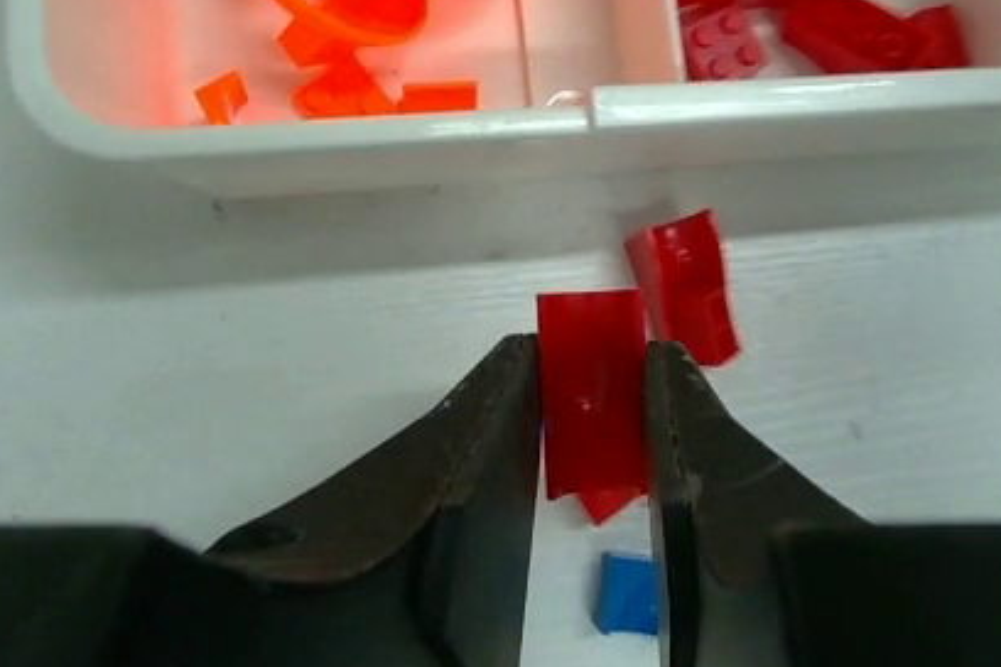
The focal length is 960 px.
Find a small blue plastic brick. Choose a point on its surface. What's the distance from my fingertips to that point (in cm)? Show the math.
Where the fingertips would meet: at (608, 361), depth ≈ 14.9 cm
Small blue plastic brick: at (626, 587), depth ≈ 19.7 cm
Forward = object depth − fingertip depth = 19.7 − 14.9 = 4.8 cm
Right of the fingertips ≈ 0.2 cm
Down from the fingertips ≈ 5.2 cm
Straight-line distance = √(forward² + right² + down²) = √(4.8² + 0.2² + 5.2²) = 7.1 cm
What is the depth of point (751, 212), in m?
0.23
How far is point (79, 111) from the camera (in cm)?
13.8
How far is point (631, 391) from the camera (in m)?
0.14
